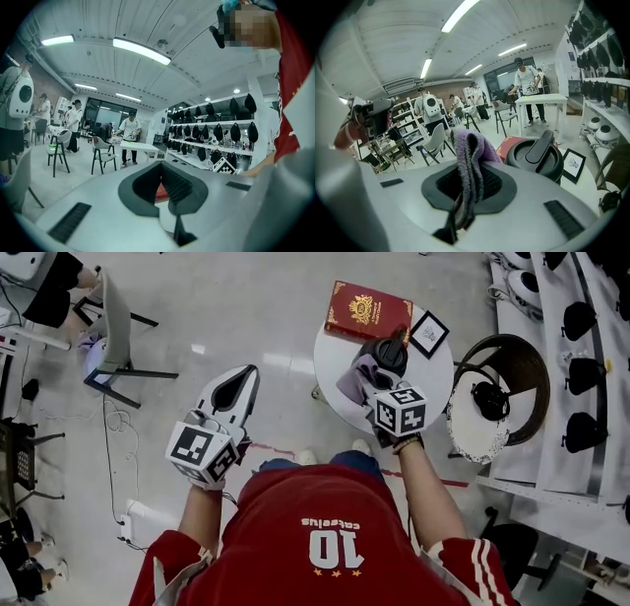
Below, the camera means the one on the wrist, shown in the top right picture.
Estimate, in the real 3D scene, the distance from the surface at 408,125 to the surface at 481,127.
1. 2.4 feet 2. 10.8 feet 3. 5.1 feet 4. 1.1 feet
2
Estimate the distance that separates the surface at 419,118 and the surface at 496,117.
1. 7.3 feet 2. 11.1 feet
2
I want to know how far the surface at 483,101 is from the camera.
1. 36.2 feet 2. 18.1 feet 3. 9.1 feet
3
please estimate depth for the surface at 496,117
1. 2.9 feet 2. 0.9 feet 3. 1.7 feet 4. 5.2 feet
4
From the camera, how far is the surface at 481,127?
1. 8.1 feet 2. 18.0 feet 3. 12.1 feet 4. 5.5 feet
1
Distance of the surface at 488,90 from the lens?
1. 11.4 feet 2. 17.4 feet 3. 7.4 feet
2
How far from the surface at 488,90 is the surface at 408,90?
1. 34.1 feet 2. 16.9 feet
2
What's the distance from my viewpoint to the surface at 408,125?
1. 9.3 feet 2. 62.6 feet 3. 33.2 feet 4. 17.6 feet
1
